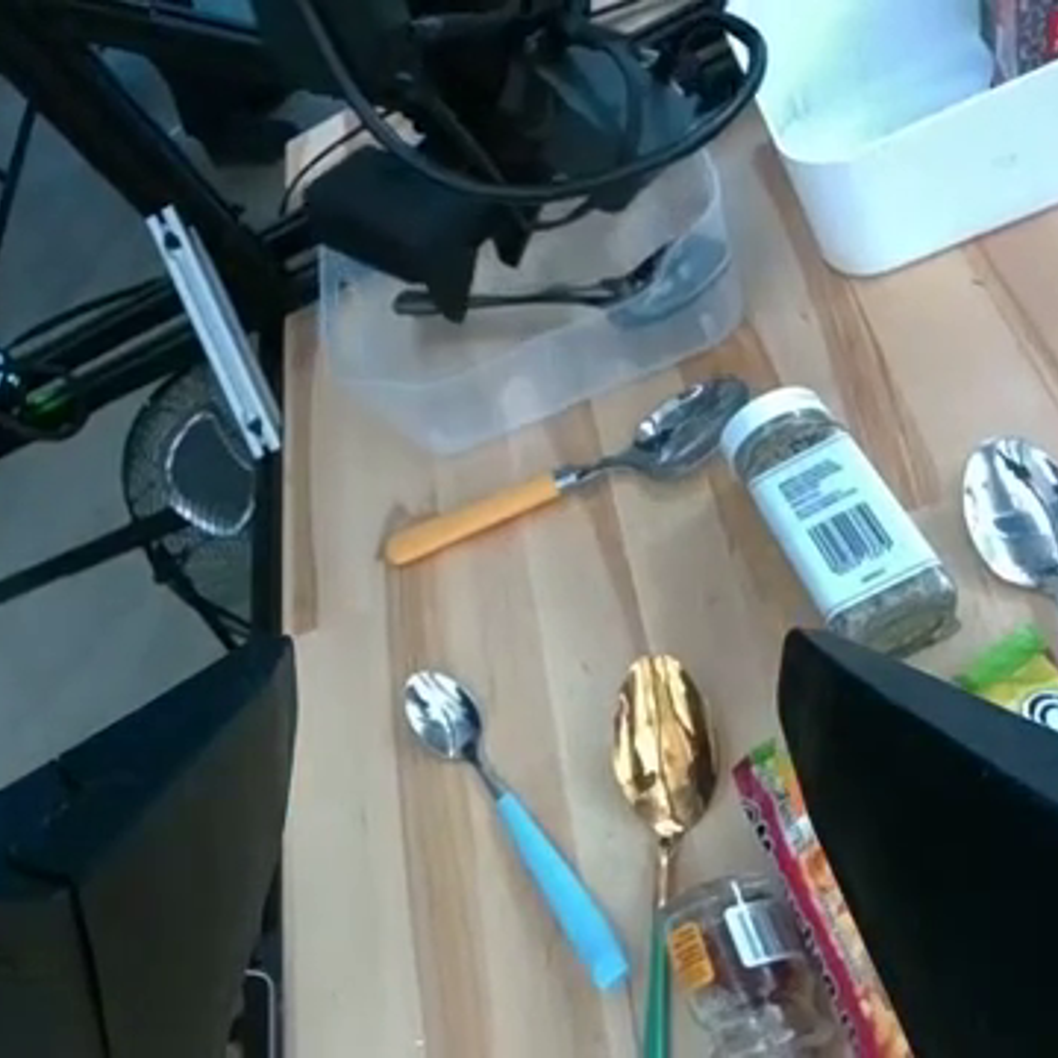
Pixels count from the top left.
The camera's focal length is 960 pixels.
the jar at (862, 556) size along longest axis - 4.3 inches.
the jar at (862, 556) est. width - 1.7 inches.
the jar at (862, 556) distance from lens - 13.1 inches.
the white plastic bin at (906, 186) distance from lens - 15.3 inches.
